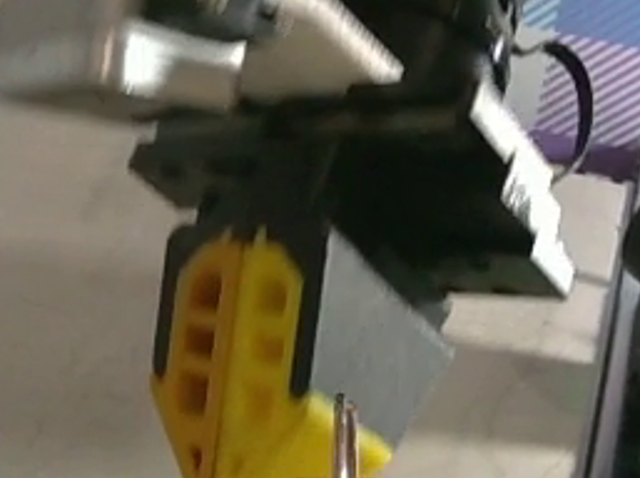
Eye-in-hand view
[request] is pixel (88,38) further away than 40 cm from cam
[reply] Nope.
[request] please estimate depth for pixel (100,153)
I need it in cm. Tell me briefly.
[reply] The depth of pixel (100,153) is 72.7 cm.
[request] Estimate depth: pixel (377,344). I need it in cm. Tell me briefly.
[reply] From where the picture was taken, pixel (377,344) is about 22.5 cm away.
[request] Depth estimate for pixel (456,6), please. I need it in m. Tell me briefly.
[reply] The camera sees pixel (456,6) at a depth of 0.249 m.
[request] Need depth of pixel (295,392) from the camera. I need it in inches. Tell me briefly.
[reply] Seen from the camera, pixel (295,392) lies at a depth of 8.3 in.
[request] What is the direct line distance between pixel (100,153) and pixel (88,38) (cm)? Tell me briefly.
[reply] As the crow flies, pixel (100,153) to pixel (88,38) is 55.8 cm.
